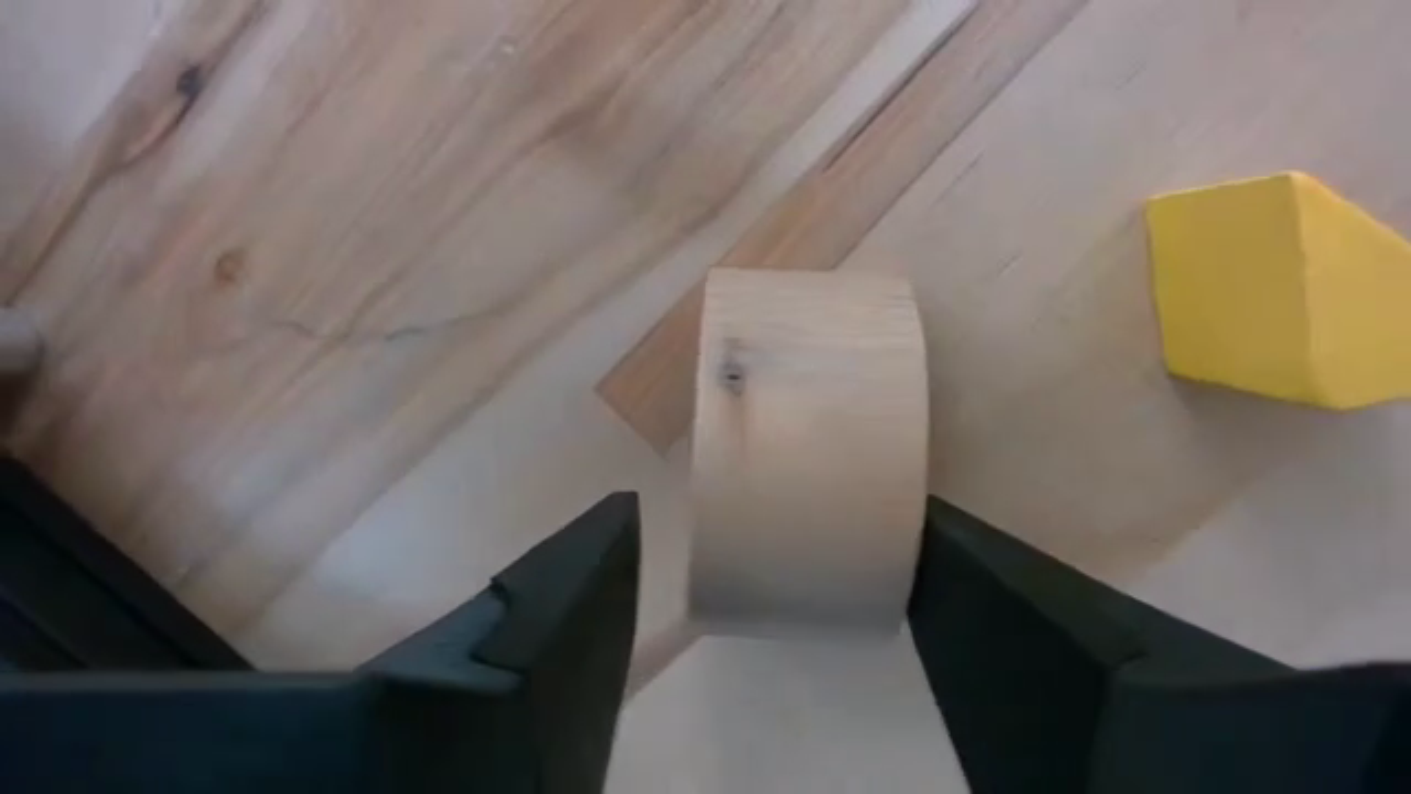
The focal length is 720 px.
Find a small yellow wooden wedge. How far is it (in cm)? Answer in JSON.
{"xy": [1277, 287], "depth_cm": 8.5}
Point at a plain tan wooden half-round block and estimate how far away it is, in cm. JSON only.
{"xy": [805, 451], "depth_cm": 8.9}
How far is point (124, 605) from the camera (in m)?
0.124
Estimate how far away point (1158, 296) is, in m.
0.110
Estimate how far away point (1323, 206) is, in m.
0.079
